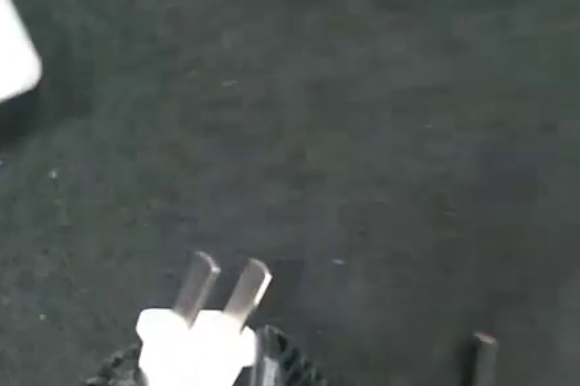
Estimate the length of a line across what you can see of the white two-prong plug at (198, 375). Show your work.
Physical size ≈ 2.1 cm
Opposite edges: (139, 364), (234, 383)
Size in the image = √((234 − 139)² + (383 − 364)²) = 97 px
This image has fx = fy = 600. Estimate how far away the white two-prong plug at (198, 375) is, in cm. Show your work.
Depth = focal length × physical size / size in the image = 600 × 2.1 / 97 = 13.0 cm
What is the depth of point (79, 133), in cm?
12.8
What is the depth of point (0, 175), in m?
0.129
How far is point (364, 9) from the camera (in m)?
0.127
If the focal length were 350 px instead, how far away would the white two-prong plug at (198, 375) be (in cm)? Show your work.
Depth = focal length × physical size / size in the image = 350 × 2.1 / 97 = 7.6 cm
